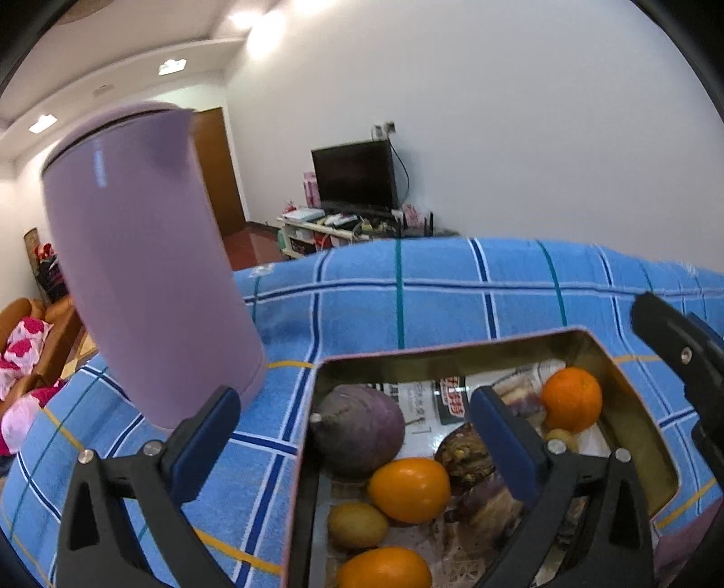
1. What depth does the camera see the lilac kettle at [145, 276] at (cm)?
12.2
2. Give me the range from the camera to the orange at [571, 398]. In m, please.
0.121
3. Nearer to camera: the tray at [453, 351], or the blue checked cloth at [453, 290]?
tray
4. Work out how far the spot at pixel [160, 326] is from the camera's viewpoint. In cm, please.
13.5
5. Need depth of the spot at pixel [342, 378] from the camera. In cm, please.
17.4
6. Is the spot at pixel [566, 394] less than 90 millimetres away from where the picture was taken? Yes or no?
no
